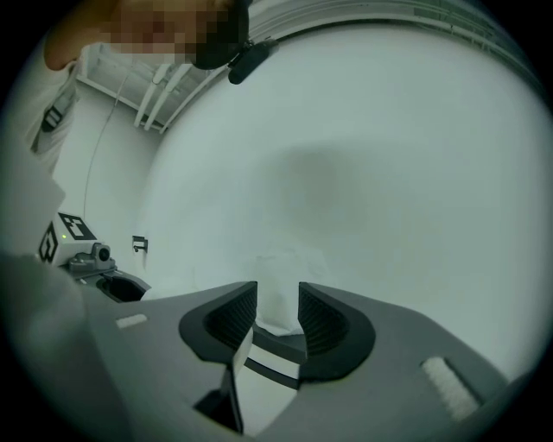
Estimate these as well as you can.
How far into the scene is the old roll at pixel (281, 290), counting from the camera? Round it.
Somewhere near 8 in.
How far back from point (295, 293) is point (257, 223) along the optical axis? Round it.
2 in behind.
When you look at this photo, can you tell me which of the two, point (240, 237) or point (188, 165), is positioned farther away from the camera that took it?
Point (188, 165) lies farther out.
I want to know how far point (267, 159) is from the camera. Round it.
Estimated at 11 in.
